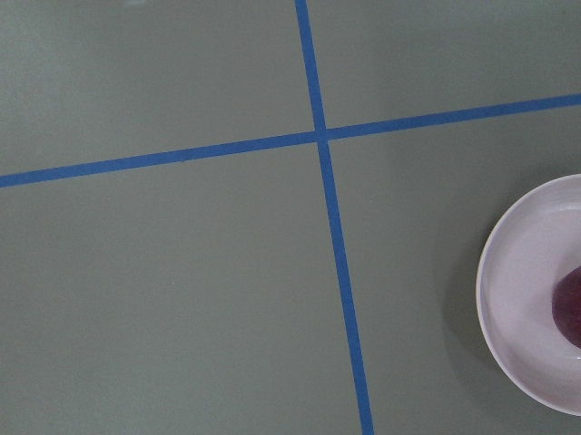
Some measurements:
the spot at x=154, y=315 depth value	360 mm
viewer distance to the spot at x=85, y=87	368 mm
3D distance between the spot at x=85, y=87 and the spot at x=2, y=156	93 mm
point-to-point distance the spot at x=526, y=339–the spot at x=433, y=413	102 mm
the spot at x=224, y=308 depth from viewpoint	362 mm
